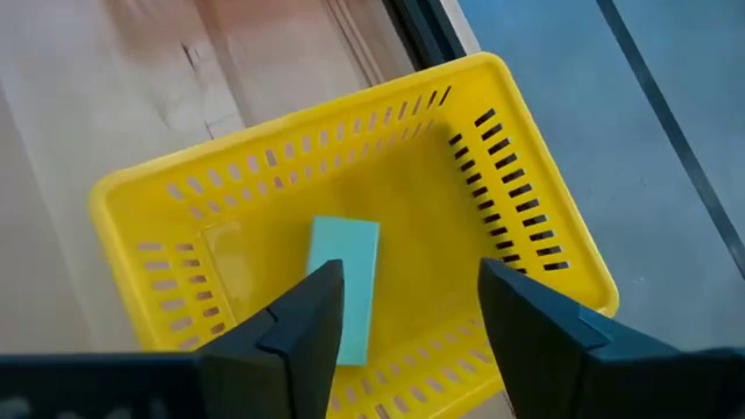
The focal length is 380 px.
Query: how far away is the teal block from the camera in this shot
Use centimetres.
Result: 16.5 cm.
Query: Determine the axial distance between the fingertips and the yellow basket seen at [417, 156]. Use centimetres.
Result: 9.7 cm.
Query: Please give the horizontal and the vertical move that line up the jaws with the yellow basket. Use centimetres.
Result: 0.9 cm to the right and 1.3 cm up.
